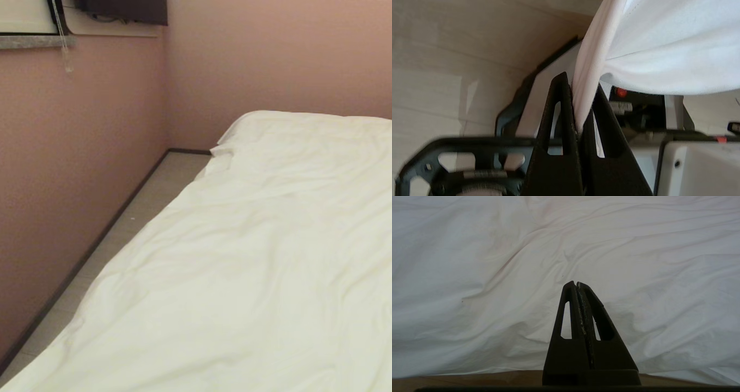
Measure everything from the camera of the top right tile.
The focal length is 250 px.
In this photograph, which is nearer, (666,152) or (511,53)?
(666,152)

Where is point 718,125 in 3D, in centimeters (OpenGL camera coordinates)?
(65.5, -11.7, -109.0)

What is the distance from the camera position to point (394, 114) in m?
0.678

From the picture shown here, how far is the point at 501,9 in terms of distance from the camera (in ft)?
2.317

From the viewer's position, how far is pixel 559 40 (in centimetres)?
80.3

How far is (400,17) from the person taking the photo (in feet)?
2.041

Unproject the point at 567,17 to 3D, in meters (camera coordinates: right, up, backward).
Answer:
(0.008, 0.262, -0.796)

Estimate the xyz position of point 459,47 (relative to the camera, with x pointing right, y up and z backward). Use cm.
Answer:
(-30.3, 14.6, -69.1)

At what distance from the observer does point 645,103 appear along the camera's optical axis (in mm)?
676

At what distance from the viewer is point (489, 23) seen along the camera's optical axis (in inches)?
27.67

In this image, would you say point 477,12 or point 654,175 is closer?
point 654,175

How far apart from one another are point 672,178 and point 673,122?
1.324ft

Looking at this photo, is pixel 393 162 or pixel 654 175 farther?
pixel 393 162

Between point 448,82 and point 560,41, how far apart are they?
365 millimetres

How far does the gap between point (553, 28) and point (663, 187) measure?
593 mm

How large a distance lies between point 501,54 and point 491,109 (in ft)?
0.576

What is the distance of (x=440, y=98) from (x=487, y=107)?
140 mm

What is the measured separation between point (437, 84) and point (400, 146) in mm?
220

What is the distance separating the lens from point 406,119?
27.22 inches

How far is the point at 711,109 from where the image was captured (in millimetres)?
1057

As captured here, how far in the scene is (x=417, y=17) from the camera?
63.6cm
